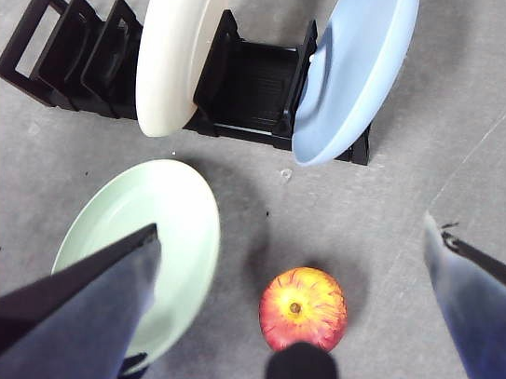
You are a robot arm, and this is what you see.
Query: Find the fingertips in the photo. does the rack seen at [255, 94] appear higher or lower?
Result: higher
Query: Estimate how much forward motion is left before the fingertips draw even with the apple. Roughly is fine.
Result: ~144 mm
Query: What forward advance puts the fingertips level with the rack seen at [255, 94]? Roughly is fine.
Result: ~340 mm
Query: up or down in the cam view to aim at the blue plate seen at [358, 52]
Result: up
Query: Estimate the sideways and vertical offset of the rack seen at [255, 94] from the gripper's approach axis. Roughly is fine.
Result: left: 43 mm; down: 34 mm
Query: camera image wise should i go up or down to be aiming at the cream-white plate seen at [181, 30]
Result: up
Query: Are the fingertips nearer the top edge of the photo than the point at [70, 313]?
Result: yes
